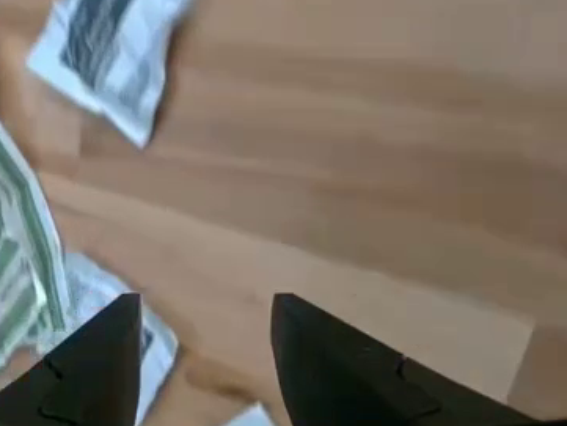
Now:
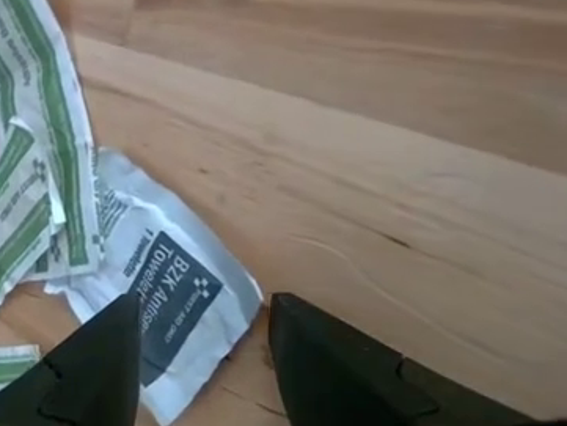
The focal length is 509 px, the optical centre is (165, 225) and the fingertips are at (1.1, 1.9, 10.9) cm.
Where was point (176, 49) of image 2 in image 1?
[109, 184]
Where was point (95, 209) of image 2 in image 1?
[66, 291]
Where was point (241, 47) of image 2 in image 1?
[151, 184]
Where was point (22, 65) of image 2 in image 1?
[6, 192]
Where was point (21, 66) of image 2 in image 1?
[5, 193]
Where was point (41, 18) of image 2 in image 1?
[16, 161]
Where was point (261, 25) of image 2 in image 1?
[160, 170]
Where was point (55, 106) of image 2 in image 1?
[32, 219]
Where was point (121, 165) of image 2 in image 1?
[81, 260]
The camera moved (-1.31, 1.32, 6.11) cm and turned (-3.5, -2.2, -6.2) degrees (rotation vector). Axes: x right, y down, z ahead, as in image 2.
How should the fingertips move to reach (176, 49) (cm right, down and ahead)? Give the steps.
Same point in image 1: (109, 184)
Lens distortion: small
With the camera's turn undone = (109, 184) rotated by (3.5, 2.2, 6.2) degrees = (135, 148)
Parallax in y = 148 - 49 = 99 px
Pixels from centre = 148 - 225 = -77 px
Depth = (focal length * move down - pixels from centre * move ahead) / parallax = (509 * 1.32 - (-77) * 6.11) / 99 = (671.88 - (-470.47)) / 99 = 1142.35 / 99 = 11.5 cm
Right of the camera = (x - centre x) * depth / focal length = (176 - 165) * 11.5 / 509 = 0.2 cm
Down from the camera = (y - centre y) * depth / focal length = (49 - 225) * 11.5 / 509 = -4.0 cm
Offset = (right, down, depth) - fingertips = (0.2, -4.0, 11.5) - (1.1, 1.9, 10.9) = (-0.9, -5.9, 0.6) cm
Would the fingertips close on that exact spot? no
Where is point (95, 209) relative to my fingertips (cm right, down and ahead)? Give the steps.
Same point in image 1: (66, 291)
Lens distortion: small
With the camera's turn undone = (66, 291) rotated by (3.5, 2.2, 6.2) degrees = (82, 249)
Parallax in y = 249 - 209 = 40 px
Pixels from centre = 249 - 225 = 24 px
Depth = (focal length * move down - pixels from centre * move ahead) / parallax = (509 * 1.32 - 24 * 6.11) / 40 = (671.88 - 146.64) / 40 = 525.24 / 40 = 13.1 cm
Right of the camera = (x - centre x) * depth / focal length = (95 - 165) * 13.1 / 509 = -1.8 cm
Down from the camera = (y - centre y) * depth / focal length = (209 - 225) * 13.1 / 509 = -0.4 cm
Offset = (right, down, depth) - fingertips = (-1.8, -0.4, 13.1) - (1.1, 1.9, 10.9) = (-2.9, -2.3, 2.2) cm
Would the fingertips close on that exact spot? no
